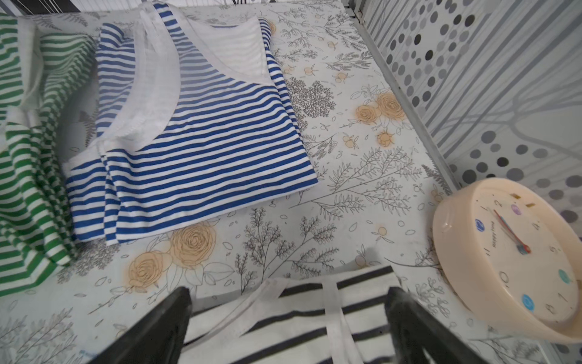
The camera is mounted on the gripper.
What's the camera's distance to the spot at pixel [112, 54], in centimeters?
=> about 24.9 cm
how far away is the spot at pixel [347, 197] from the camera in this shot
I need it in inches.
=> about 8.5 in
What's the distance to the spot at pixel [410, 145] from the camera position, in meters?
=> about 0.249 m
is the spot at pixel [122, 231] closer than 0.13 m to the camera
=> no
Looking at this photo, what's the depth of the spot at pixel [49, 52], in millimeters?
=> about 231 mm
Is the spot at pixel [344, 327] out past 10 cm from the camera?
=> yes
